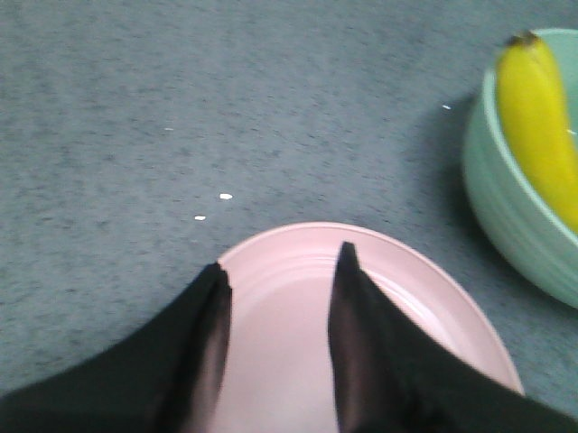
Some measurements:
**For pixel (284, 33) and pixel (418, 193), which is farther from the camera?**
pixel (284, 33)

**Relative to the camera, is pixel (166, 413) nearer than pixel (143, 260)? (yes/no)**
yes

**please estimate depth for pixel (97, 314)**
25.3 centimeters

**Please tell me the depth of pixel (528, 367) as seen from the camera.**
28.2 centimeters

